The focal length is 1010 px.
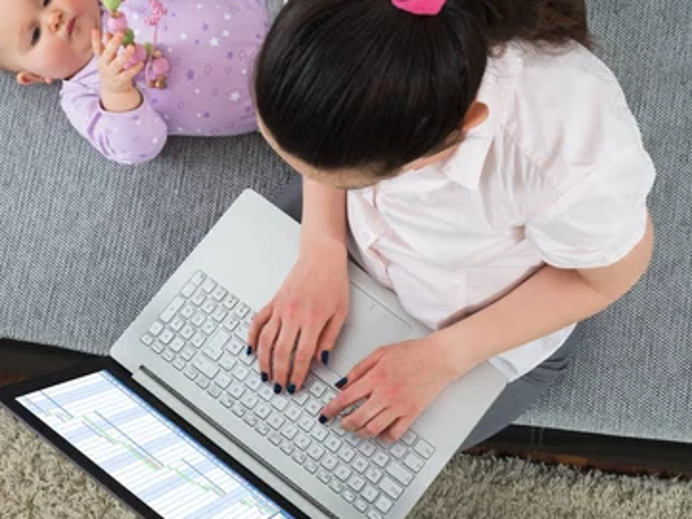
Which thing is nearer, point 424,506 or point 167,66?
point 167,66

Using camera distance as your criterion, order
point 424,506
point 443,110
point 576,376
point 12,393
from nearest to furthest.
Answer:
point 443,110, point 12,393, point 576,376, point 424,506

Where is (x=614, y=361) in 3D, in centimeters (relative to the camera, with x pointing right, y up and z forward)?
(36, -13, 133)

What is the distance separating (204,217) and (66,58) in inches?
11.2

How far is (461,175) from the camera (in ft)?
3.09

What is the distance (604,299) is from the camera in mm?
1095

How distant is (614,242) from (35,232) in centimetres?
79

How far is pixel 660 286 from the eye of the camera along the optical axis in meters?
1.34

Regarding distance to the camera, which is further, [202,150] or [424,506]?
[424,506]

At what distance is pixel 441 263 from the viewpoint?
3.74ft

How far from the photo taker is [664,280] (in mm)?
1344

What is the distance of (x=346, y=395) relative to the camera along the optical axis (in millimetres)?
1176

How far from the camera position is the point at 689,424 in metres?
1.32

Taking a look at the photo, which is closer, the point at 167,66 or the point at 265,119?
the point at 265,119

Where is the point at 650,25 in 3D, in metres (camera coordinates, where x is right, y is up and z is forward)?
(0.43, 0.33, 1.42)

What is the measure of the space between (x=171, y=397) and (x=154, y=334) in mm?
82

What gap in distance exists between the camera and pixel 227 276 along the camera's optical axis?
4.15 feet

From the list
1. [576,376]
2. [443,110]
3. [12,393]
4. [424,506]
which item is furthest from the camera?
[424,506]

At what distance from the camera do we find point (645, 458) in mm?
1471

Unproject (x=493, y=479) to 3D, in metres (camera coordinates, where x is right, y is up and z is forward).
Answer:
(0.25, -0.37, 1.69)

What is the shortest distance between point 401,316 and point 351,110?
535 millimetres

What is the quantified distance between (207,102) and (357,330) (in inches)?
15.1

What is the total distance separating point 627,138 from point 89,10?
81 cm
